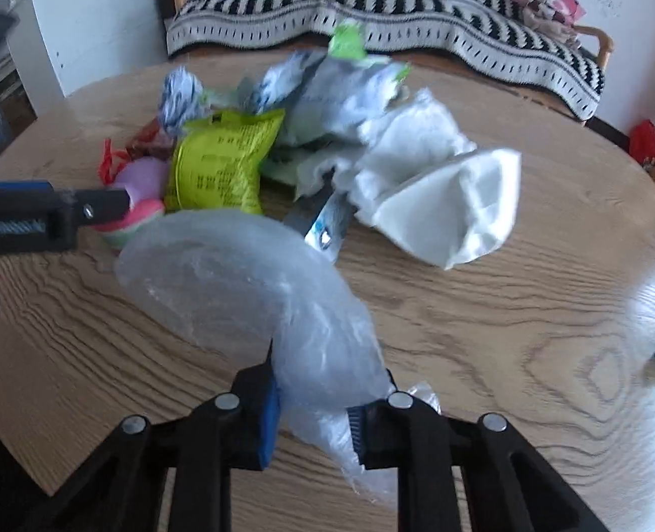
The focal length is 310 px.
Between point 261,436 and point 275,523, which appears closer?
point 261,436

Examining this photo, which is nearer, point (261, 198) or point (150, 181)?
point (150, 181)

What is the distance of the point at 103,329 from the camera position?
0.454 ft

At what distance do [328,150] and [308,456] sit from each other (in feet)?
0.486

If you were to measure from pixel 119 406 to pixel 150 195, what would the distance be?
0.120 metres

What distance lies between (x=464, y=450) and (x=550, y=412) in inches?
3.98

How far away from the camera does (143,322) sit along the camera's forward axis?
14.3 cm

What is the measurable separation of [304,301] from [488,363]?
106 mm

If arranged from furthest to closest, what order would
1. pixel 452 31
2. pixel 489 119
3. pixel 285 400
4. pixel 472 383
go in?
pixel 452 31 → pixel 489 119 → pixel 472 383 → pixel 285 400

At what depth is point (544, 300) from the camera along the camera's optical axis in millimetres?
154

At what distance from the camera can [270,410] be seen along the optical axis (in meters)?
0.078

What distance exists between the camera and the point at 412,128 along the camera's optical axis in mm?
144

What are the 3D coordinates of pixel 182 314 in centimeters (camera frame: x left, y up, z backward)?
(5.7, -1.9, -11.1)

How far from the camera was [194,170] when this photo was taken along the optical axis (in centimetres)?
14.1

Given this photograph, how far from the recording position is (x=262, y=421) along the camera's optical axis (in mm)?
71

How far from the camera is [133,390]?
122 millimetres

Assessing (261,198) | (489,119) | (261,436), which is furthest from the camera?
(489,119)

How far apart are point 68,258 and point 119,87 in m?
0.372

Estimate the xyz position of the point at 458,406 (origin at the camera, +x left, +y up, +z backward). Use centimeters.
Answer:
(-6.2, -6.5, -12.3)

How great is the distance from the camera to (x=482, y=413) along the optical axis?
12.0 cm

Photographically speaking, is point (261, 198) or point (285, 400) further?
point (261, 198)

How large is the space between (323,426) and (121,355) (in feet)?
0.382

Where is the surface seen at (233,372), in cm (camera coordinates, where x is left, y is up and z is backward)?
(4.3, -4.9, -13.2)
